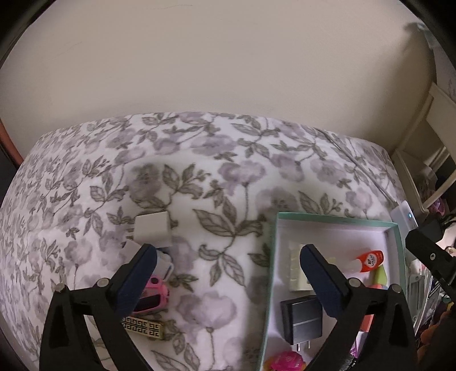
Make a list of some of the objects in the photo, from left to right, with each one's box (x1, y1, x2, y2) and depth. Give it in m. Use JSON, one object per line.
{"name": "white plastic object", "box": [121, 239, 174, 281], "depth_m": 0.169}
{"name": "gold patterned bar", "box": [121, 316, 164, 340], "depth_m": 0.138}
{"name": "pink toy car", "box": [132, 276, 169, 315], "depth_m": 0.149}
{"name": "white plastic object", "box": [133, 211, 171, 248], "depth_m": 0.183}
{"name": "white box with teal rim", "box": [258, 212, 407, 370], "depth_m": 0.203}
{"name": "black power adapter", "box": [280, 295, 322, 345], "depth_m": 0.133}
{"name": "white plastic object", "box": [289, 241, 313, 291], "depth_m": 0.175}
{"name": "red glue bottle", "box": [341, 250, 384, 274], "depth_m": 0.164}

